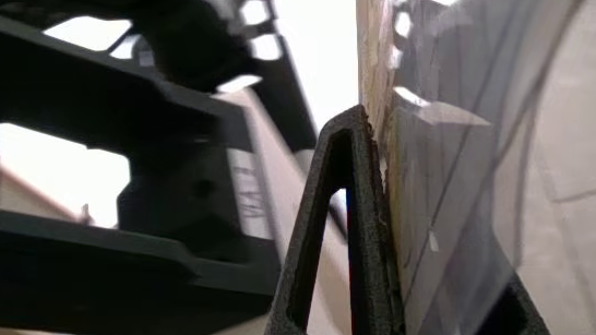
Quick one: depth of pixel (x=583, y=117)? Use a full sentence.
The photo places pixel (x=583, y=117) at a depth of 1.430 meters.

how far behind pixel (x=136, y=139), depth-wise, is pixel (x=588, y=151)? Use a full sentence.
With pixel (x=136, y=139) set to zero depth, pixel (x=588, y=151) sits at 1.112 meters.

Give me the depth of pixel (x=49, y=66). Use a full sentence.
From the look of it, pixel (x=49, y=66) is 0.246 meters from the camera.

what depth is pixel (x=134, y=320) at
Use a full sentence.
The camera is separated from pixel (x=134, y=320) by 0.233 meters.

